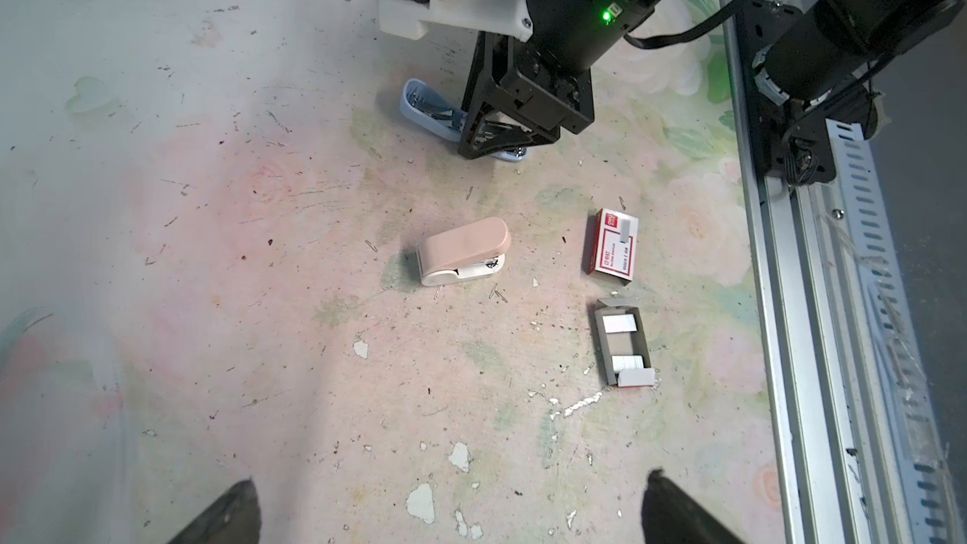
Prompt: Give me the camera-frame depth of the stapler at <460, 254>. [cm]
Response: 25.8 cm

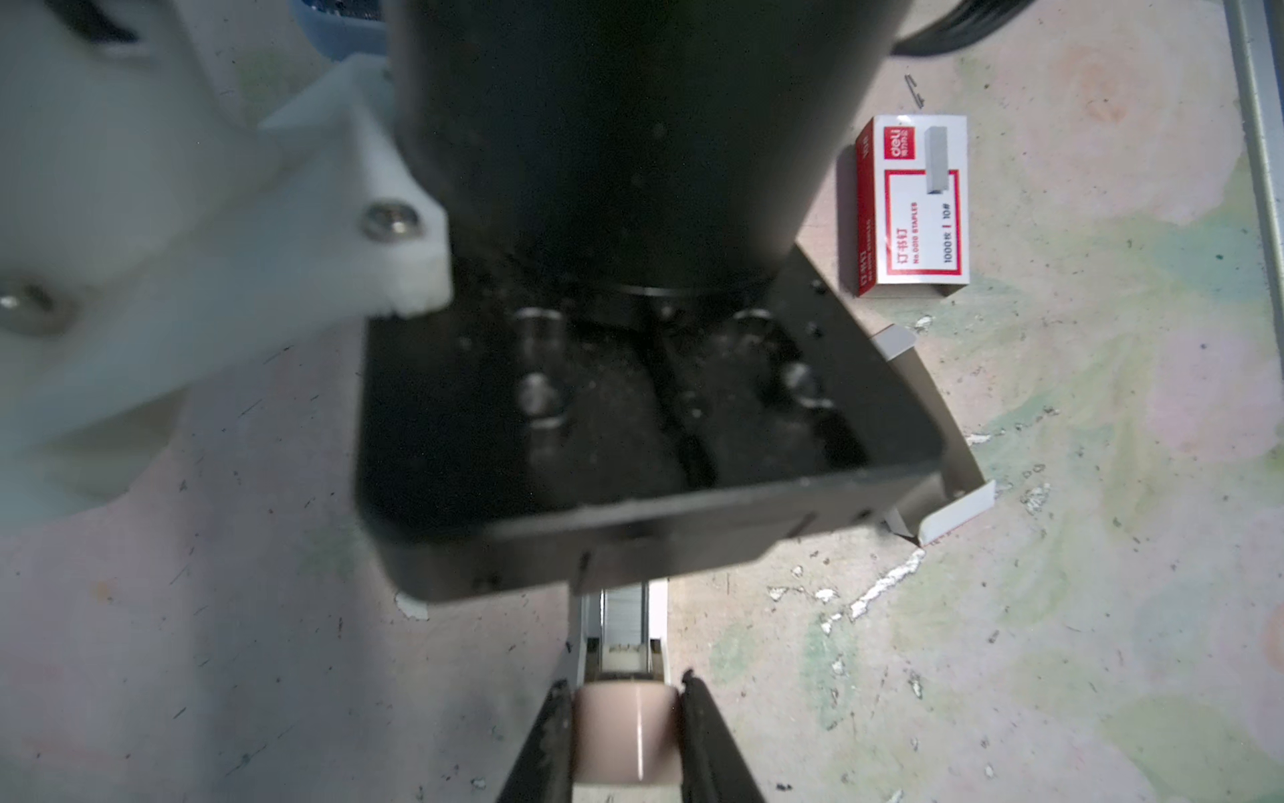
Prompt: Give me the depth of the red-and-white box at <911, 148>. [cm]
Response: 14.4 cm

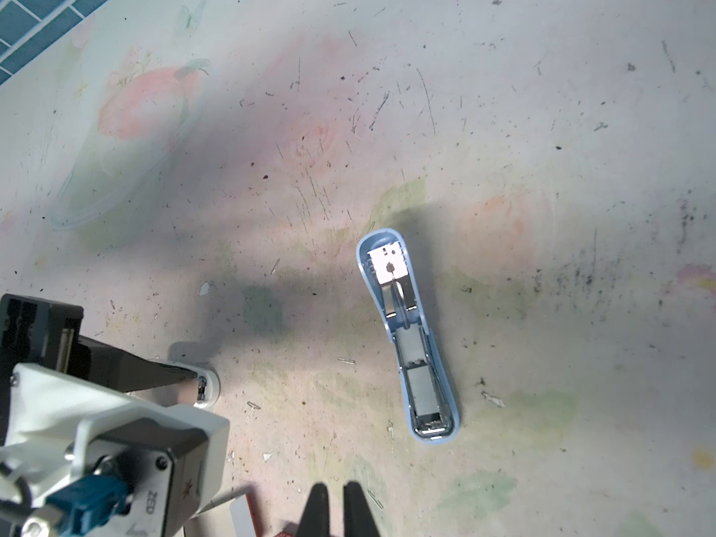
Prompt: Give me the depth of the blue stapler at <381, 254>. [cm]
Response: 18.9 cm

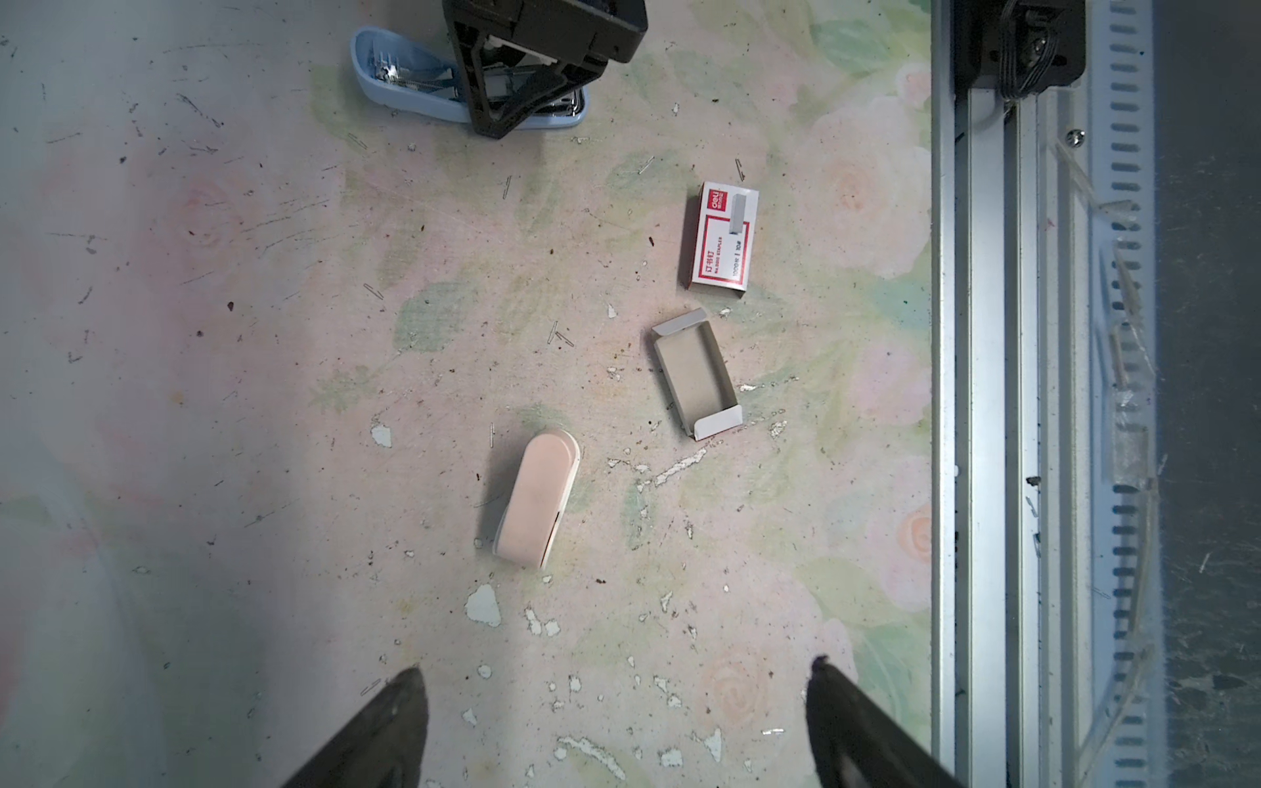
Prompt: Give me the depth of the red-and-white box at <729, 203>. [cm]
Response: 23.5 cm

